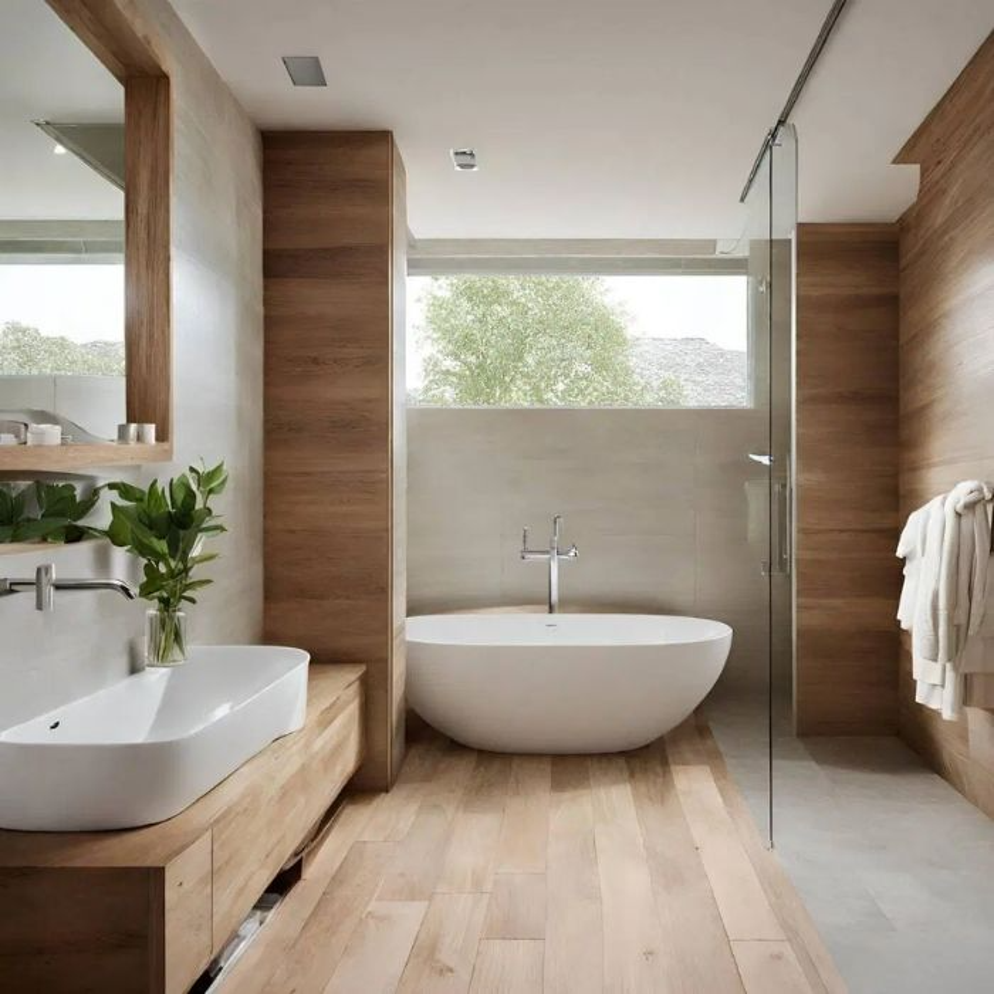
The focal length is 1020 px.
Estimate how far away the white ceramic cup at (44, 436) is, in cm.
218.9
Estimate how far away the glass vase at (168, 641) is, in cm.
273.6
